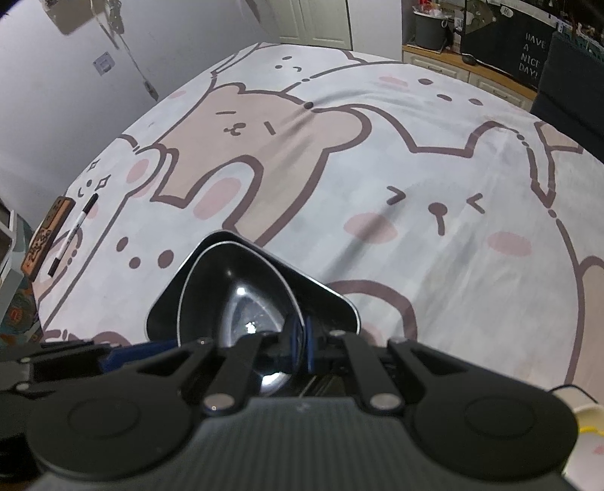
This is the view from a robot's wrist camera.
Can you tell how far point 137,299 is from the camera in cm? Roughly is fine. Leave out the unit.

26

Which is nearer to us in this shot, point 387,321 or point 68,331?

point 387,321

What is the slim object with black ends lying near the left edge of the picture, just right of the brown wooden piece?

A marker or pen

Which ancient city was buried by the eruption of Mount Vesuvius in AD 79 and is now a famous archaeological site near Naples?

The city was Pompeii.

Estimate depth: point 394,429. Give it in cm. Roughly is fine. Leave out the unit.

5

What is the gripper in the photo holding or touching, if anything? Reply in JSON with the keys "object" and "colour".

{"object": "bowl", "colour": "silver"}

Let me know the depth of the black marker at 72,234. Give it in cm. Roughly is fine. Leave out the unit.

34

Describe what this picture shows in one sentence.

A black gripper has hold of a shiny metal bowl at a dark tray, on a table covered with a white cloth printed with cartoon animals.

